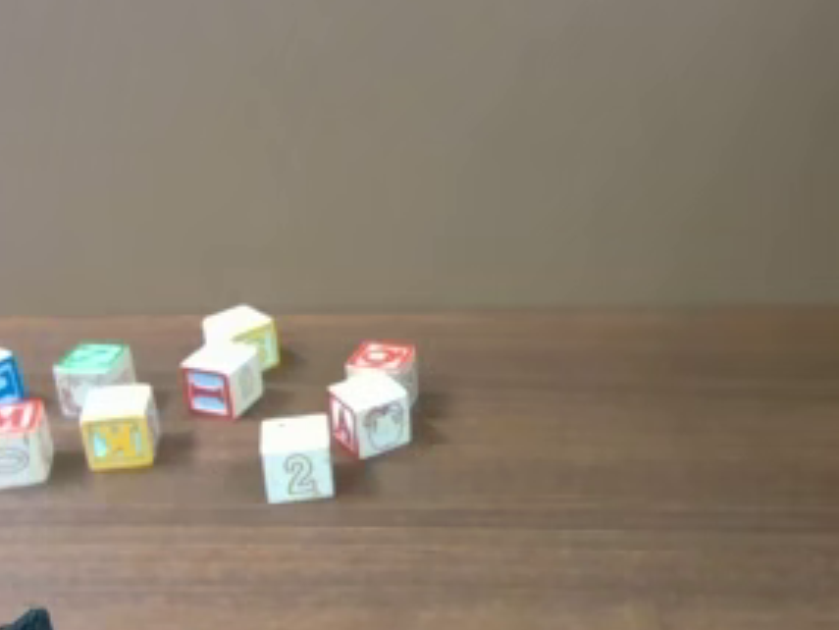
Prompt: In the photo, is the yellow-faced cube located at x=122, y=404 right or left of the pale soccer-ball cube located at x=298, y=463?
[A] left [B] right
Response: A

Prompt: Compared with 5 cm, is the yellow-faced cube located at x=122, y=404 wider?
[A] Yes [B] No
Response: B

